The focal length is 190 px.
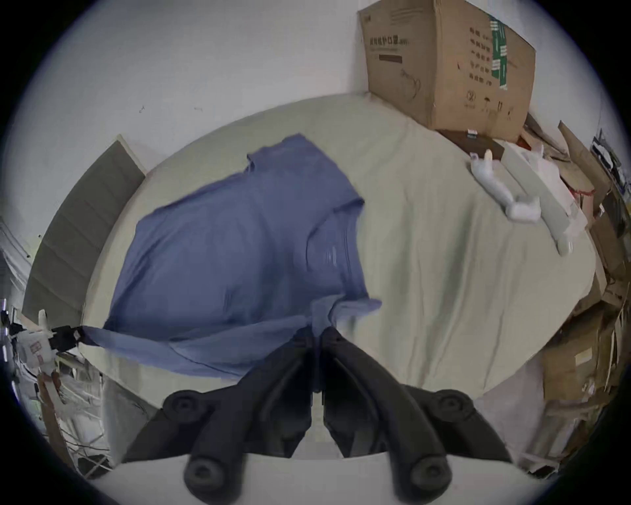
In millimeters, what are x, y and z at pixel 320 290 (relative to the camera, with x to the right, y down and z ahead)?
(7, 46, 226)

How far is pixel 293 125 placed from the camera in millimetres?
541

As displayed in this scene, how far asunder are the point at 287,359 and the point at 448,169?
0.45 metres

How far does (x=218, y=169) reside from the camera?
47.4 cm

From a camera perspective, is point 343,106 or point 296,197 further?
point 343,106

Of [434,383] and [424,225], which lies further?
[424,225]

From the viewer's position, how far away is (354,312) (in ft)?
0.69

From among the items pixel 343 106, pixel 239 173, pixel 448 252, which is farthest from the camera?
pixel 343 106

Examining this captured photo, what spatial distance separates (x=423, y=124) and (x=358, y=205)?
45.4 cm

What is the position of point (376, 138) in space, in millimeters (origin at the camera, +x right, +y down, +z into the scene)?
(156, -291, 403)

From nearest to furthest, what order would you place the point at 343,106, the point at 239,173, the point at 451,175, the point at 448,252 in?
the point at 448,252 < the point at 451,175 < the point at 239,173 < the point at 343,106

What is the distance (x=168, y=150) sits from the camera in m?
0.82

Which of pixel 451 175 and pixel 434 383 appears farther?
pixel 451 175

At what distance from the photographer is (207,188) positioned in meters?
0.40

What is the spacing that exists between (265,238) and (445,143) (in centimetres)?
51.7

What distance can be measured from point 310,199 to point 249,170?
201 millimetres

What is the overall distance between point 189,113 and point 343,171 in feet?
3.39

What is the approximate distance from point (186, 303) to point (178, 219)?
0.23m

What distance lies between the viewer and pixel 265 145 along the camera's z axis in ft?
1.59

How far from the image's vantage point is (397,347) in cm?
17.9

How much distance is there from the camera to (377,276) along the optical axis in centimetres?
22.7

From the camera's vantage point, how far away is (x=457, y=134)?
15.51 inches

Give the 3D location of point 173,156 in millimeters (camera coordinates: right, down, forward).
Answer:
(-845, -576, 798)
